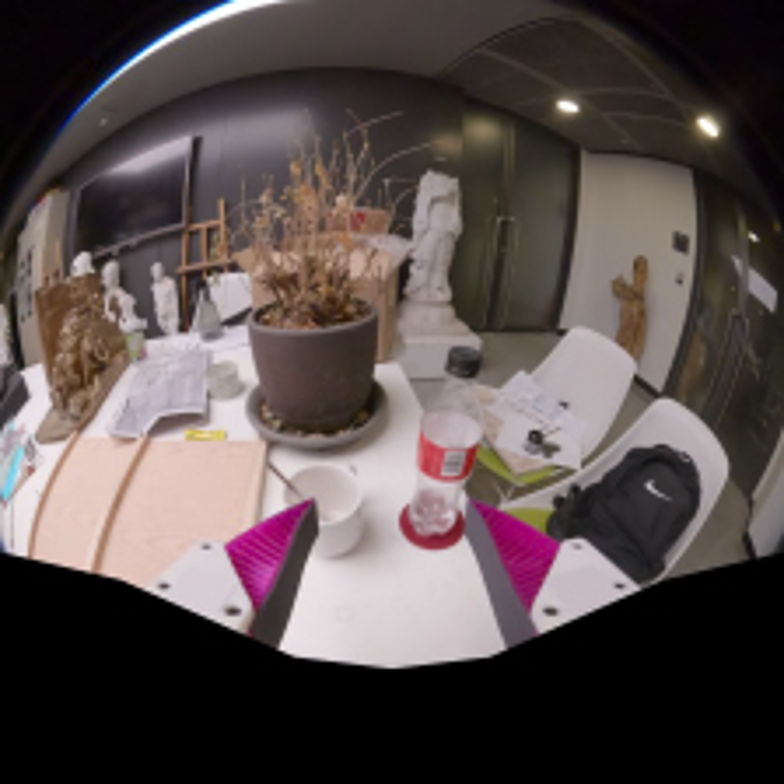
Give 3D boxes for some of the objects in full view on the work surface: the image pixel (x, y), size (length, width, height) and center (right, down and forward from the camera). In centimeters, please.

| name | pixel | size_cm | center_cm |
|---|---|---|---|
| white cup | [334, 488] | [9.7, 7.9, 8.9] | [-7.3, 14.4, 33.9] |

